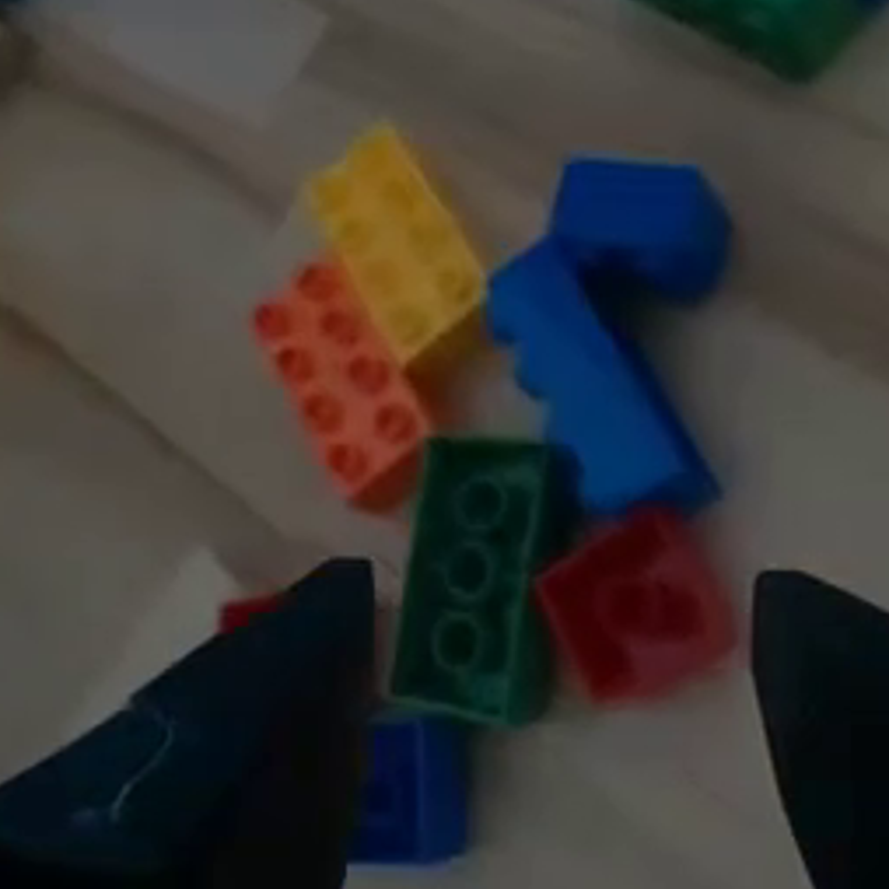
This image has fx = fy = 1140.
**Question:** Distance of the orange brick near (330, 355) relative to the yellow brick near (376, 208)? (Unit: mm) Reply in plain English.
**Answer:** The distance of the yellow brick near (376, 208) from the orange brick near (330, 355) is about 41 mm.

**Question:** Looking at the yellow brick near (376, 208), how wide is it? (Unit: mm) Reply in plain English.
**Answer:** From the image, the width of the yellow brick near (376, 208) is estimated at 30 mm.

**Question:** Planning a pinch grasp on the blue brick near (579, 365): how wide is it? (Unit: mm) Reply in plain English.
**Answer:** From the image, the width of the blue brick near (579, 365) is estimated at 23 mm.

**Question:** Which one is more in the foreground, the yellow brick near (376, 208) or the blue brick near (579, 365)? Reply in plain English.
**Answer:** Depth-wise, of the yellow brick near (376, 208) and the blue brick near (579, 365), the nearer is the blue brick.

